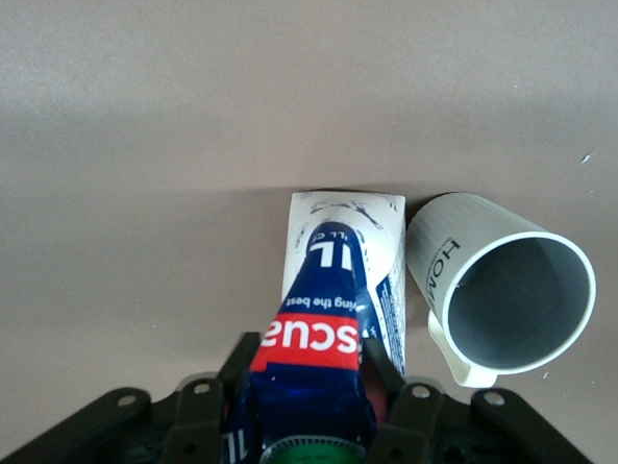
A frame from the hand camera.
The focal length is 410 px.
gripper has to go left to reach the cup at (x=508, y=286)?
No.
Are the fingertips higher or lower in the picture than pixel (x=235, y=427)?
The fingertips are higher in the picture.
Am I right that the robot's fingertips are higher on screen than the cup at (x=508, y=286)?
No.
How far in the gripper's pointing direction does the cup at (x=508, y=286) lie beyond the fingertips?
Around 11.1 cm to go.
